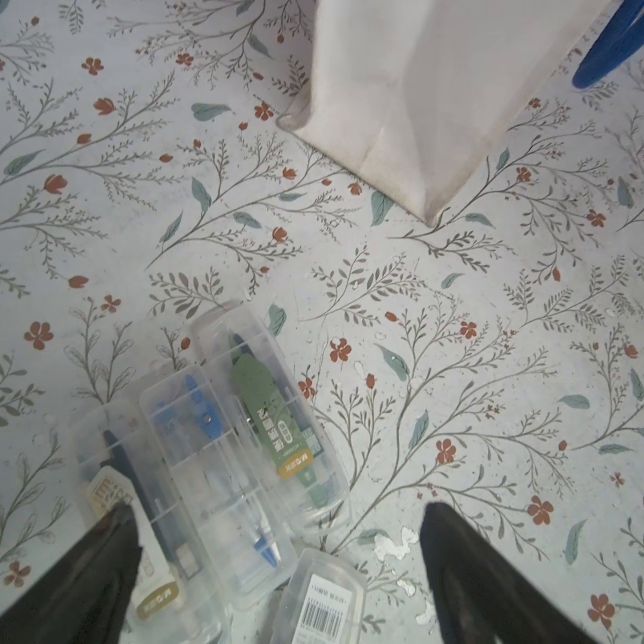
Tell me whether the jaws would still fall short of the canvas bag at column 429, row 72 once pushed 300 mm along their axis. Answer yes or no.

No

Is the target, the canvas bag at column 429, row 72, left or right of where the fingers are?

Right

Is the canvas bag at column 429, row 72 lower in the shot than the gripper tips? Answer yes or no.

No

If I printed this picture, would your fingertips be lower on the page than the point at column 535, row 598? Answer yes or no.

No

